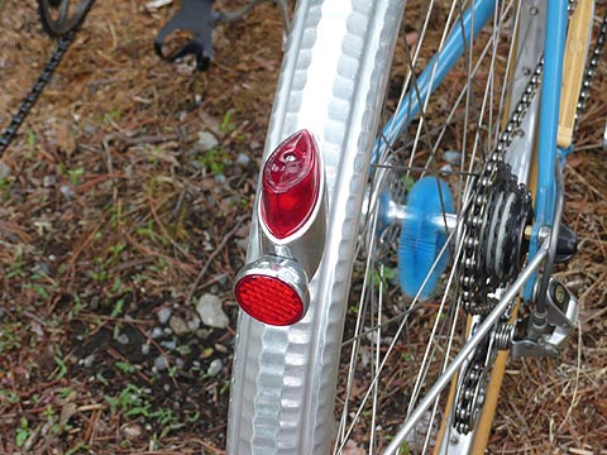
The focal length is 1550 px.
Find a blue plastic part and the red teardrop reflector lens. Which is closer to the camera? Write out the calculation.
Blue plastic part: at (424, 236), depth ~ 113.3 cm
Red teardrop reflector lens: at (291, 185), depth ~ 78.1 cm
Depths: 78.1 < 113.3
Closer: red teardrop reflector lens
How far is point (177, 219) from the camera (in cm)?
138.3
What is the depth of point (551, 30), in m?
1.00
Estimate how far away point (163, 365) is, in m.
1.28
